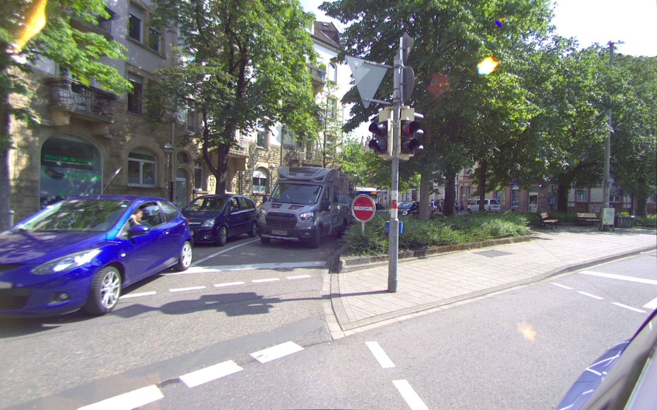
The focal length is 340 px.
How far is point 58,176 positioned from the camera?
44.6ft

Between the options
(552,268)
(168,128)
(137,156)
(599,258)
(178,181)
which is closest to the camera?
(552,268)

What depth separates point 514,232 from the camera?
11734 mm

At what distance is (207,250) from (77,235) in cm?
520

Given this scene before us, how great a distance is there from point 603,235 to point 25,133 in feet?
78.3

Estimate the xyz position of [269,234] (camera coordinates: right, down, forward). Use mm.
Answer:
(-1661, 989, 10279)

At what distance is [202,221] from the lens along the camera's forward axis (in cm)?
995

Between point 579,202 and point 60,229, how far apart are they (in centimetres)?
5007

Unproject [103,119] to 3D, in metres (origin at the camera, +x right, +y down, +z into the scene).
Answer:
(-9.46, -3.39, 14.56)

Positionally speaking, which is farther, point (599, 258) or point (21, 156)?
point (21, 156)

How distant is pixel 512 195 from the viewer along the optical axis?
44.7 metres

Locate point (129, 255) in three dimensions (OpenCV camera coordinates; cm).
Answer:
(-267, 73, 467)

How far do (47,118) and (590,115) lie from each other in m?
24.2

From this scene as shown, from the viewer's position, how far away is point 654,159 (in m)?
20.3

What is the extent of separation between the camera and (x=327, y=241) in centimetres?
1235

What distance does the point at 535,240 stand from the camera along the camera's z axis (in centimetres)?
1217

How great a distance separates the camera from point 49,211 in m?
5.02

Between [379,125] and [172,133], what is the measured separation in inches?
677

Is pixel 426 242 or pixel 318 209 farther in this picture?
pixel 318 209

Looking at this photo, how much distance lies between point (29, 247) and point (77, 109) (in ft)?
39.7

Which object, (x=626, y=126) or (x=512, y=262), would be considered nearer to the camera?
(x=512, y=262)

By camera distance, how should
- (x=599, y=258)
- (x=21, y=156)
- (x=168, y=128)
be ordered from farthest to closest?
(x=168, y=128) > (x=21, y=156) > (x=599, y=258)

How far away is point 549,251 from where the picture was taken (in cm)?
986
